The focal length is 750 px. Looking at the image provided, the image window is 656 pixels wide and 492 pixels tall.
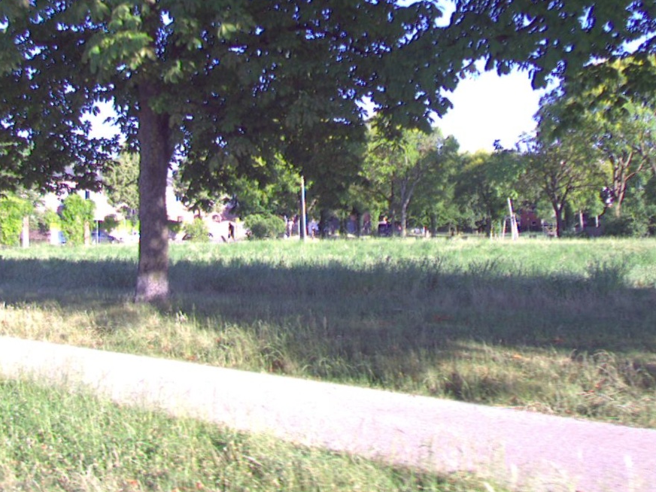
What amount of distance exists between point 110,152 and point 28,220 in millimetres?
50216

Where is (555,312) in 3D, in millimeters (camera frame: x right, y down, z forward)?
(3055, 869, 10546)

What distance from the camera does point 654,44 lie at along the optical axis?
1175 centimetres

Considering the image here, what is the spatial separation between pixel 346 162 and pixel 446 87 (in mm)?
2380

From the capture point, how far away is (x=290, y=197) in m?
50.9

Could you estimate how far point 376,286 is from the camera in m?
14.1

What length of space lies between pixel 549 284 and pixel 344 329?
606 cm

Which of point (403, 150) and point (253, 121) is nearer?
point (253, 121)

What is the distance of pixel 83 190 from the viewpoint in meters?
15.1

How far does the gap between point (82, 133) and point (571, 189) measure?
39030 mm

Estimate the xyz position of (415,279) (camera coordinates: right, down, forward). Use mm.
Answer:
(1744, 643, 15453)

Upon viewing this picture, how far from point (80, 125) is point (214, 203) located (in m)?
4.08

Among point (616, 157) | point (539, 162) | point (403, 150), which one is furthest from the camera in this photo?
point (539, 162)

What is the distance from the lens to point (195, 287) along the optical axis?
54.4 feet

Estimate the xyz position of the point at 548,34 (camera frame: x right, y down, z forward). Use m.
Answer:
(2.52, -2.36, 8.81)

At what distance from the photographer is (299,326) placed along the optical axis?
9.35 metres

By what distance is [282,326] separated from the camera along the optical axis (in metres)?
9.48

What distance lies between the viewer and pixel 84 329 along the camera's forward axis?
1023 cm

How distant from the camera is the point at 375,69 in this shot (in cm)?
1173

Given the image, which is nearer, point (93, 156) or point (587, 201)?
point (93, 156)

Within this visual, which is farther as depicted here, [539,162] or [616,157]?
[539,162]

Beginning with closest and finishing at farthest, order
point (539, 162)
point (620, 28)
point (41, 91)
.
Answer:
1. point (620, 28)
2. point (41, 91)
3. point (539, 162)

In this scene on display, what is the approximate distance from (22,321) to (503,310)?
7315 millimetres
